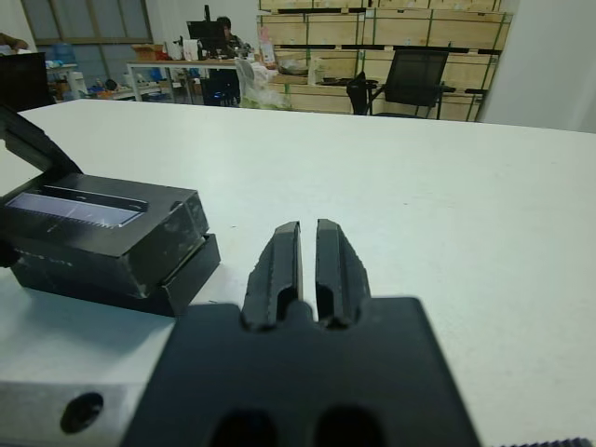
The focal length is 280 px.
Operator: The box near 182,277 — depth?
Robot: 13.9 cm
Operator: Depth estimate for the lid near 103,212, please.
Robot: 13.4 cm
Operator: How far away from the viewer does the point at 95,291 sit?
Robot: 13.8 cm
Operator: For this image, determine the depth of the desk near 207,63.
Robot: 260.2 cm
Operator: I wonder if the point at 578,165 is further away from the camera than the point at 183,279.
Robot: Yes
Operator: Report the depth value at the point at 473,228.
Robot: 21.1 cm
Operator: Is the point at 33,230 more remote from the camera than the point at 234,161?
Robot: No
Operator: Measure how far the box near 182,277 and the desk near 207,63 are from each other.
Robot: 311.0 cm
